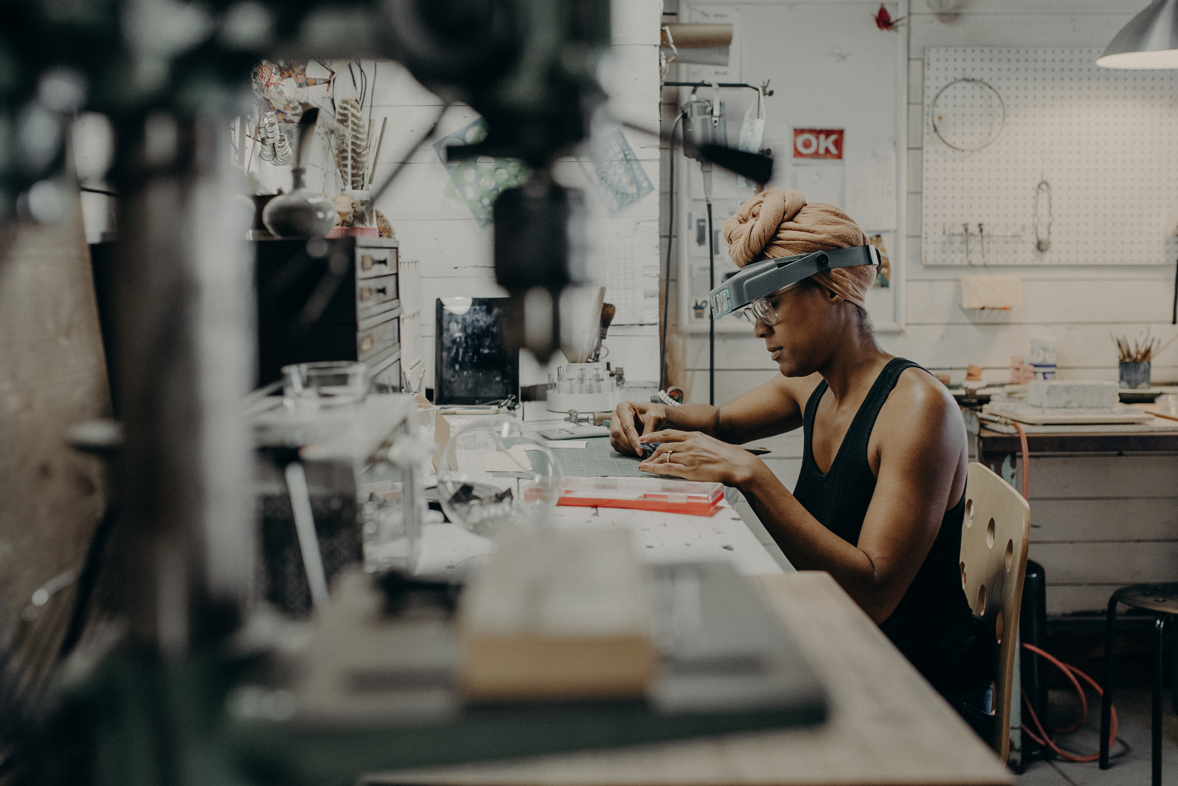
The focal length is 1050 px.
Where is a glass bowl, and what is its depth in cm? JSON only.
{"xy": [499, 486], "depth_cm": 140.0}
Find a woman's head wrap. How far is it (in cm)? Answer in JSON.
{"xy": [799, 237], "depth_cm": 175.0}
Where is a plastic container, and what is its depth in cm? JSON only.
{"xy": [643, 494], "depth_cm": 167.9}
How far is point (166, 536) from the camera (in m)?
0.914
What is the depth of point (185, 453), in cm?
91.3
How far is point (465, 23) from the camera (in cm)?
90.4
